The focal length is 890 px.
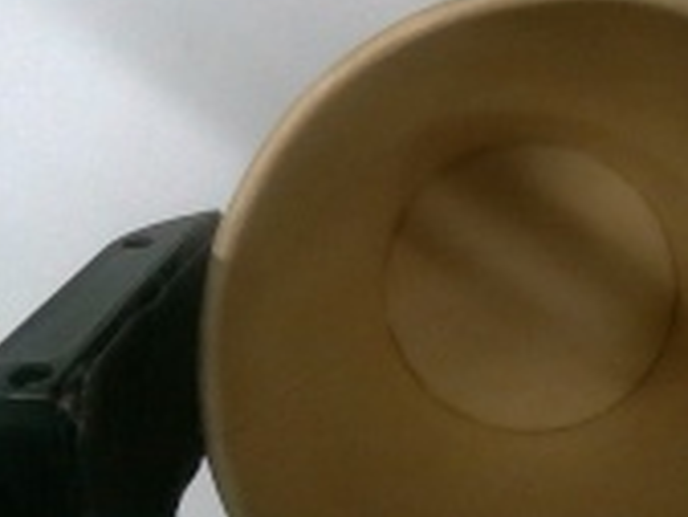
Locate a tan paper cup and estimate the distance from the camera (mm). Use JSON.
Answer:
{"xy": [571, 352], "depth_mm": 159}

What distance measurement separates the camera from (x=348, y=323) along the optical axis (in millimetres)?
135

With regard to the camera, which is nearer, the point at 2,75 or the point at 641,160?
the point at 641,160

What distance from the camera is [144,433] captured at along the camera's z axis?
80 millimetres

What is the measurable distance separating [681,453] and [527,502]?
23mm

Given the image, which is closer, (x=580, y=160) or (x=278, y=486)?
(x=278, y=486)

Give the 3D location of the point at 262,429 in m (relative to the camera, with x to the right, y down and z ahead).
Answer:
(-0.008, 0.017, 0.089)

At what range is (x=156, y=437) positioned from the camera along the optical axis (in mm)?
82

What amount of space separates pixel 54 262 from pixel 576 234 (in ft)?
0.331

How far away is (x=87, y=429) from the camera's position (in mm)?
70

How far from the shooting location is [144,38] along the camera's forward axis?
6.97 inches

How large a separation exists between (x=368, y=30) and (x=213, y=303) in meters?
0.102

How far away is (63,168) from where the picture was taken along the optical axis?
0.592ft

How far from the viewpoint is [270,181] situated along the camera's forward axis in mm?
81

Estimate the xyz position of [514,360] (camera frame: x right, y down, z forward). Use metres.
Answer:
(0.032, 0.019, 0.161)

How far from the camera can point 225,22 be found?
0.572 feet

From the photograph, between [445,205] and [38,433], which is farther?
[445,205]

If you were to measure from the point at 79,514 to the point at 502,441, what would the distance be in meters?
0.095
